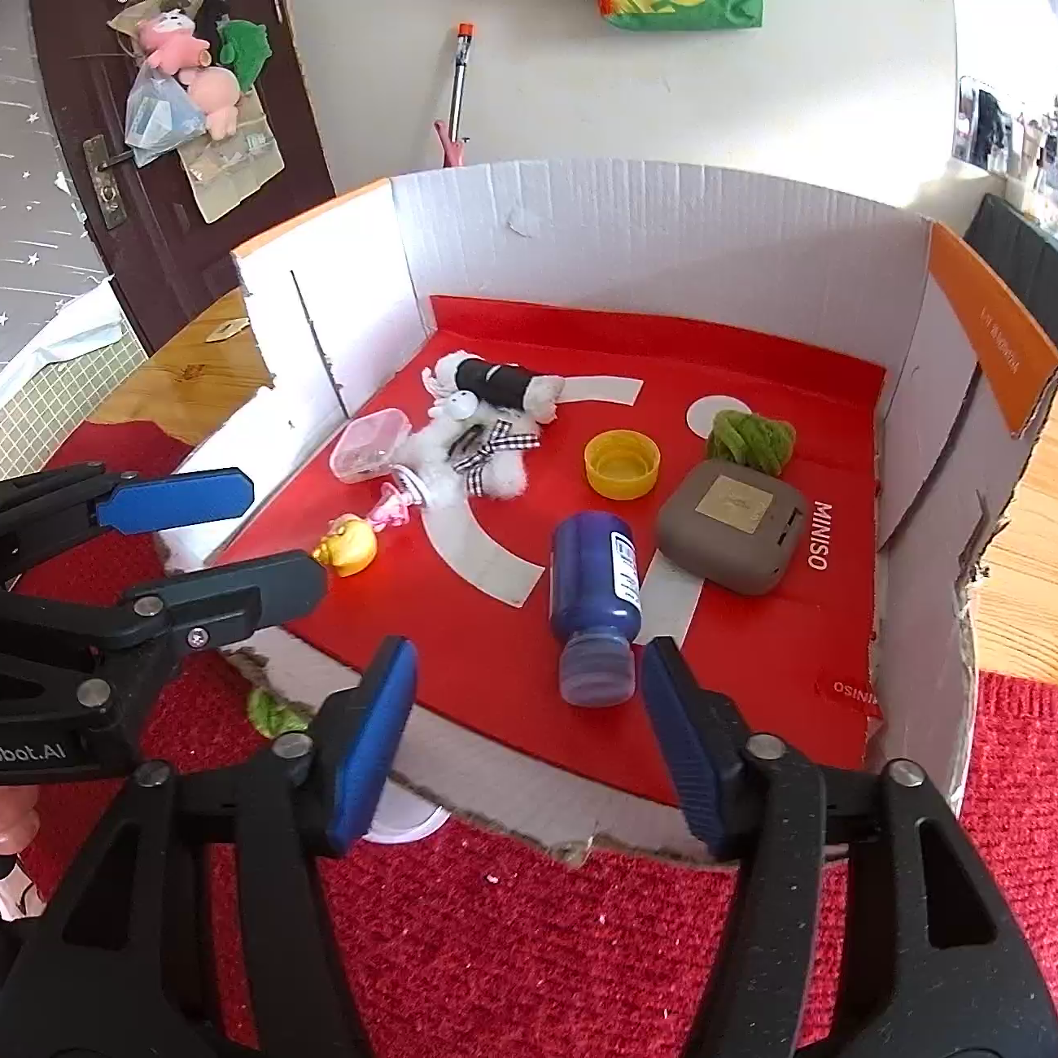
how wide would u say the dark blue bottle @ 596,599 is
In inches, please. 1.0 in or so.
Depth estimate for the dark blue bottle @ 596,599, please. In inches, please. Around 5.5 in.
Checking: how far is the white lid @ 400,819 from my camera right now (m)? About 0.128 m from the camera.
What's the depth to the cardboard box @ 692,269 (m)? The depth is 0.207 m.
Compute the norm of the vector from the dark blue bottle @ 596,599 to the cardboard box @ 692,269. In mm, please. They're about 167 mm apart.
